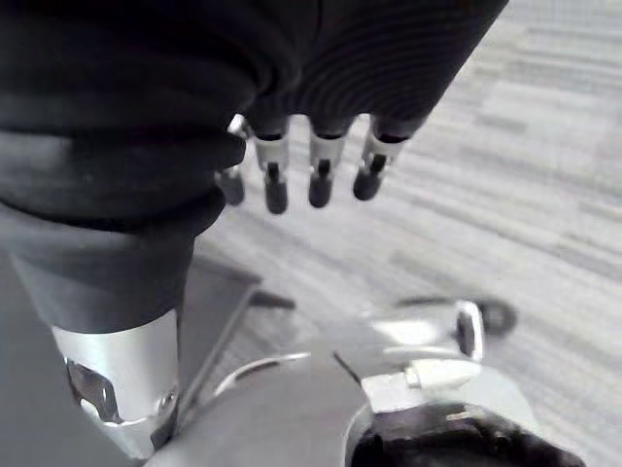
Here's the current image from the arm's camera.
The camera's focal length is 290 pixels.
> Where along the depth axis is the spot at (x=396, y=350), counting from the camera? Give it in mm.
164 millimeters
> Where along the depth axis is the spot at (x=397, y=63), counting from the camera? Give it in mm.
74 millimeters
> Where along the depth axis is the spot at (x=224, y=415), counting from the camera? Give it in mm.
103 millimeters
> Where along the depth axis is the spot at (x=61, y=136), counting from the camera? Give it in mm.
42 millimeters
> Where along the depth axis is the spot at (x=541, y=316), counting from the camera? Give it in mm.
489 millimeters
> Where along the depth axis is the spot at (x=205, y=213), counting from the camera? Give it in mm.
64 millimeters
